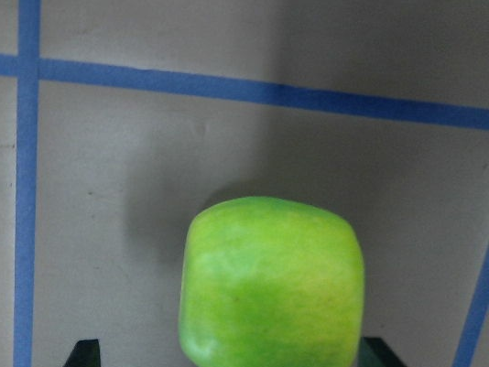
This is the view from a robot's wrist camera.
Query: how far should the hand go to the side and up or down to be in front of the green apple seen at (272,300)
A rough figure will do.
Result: Right by 1cm and up by 2cm.
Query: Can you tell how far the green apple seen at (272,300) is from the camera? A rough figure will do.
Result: Approximately 15cm.
